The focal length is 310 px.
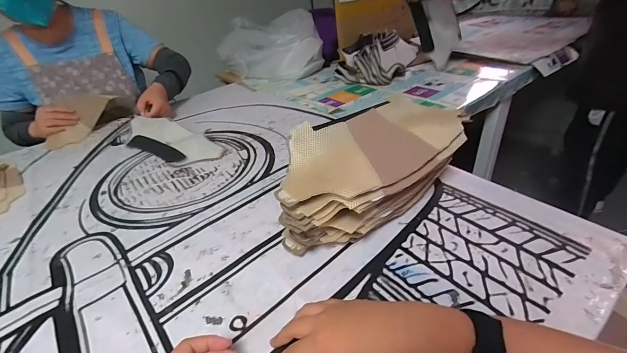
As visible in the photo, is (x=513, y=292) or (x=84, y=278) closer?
(x=513, y=292)

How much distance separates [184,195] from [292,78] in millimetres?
770

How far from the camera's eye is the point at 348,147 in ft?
1.491

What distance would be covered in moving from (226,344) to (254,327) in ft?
0.190

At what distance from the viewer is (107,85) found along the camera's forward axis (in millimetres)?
1139

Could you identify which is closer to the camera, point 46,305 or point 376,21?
point 46,305

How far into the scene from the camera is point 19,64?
1070 mm

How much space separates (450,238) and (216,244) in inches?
14.09

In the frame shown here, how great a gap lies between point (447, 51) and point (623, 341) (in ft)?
3.259

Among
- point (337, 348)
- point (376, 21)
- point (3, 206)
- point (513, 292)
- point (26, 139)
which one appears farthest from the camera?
point (376, 21)

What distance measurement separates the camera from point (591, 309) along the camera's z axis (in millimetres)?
352

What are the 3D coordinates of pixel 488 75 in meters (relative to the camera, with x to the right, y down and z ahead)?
(0.643, -0.370, 1.146)

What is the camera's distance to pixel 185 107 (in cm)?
111.6

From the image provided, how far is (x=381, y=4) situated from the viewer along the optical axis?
1.450m

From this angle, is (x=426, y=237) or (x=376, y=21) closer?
(x=426, y=237)

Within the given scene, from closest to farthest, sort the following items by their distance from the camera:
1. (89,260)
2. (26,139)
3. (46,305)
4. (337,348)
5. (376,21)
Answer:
(337,348) < (46,305) < (89,260) < (26,139) < (376,21)

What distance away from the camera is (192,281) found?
1.466ft

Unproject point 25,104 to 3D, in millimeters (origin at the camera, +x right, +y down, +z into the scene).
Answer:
(-1010, -251, 1093)

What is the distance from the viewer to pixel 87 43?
108.5cm

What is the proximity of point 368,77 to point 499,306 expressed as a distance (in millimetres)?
891

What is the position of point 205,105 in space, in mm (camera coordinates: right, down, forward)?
(-390, -255, 1125)

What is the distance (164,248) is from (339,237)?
287mm

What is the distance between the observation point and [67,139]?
3.110 ft
